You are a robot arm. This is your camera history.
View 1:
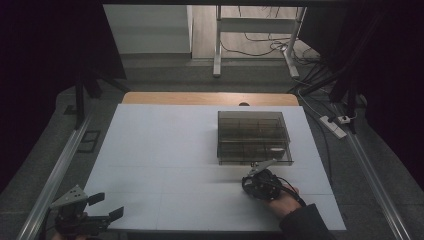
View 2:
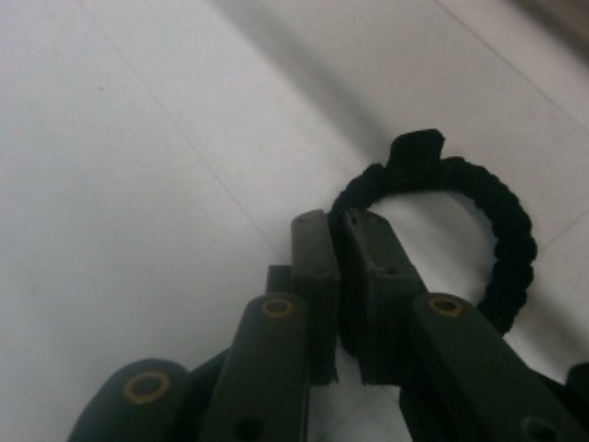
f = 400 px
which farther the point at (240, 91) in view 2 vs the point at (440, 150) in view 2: The point at (240, 91) in view 2
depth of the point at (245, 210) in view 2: 12.0 cm
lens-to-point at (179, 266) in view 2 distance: 11.8 cm
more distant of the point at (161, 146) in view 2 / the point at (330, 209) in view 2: The point at (161, 146) in view 2
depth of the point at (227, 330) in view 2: 11.2 cm
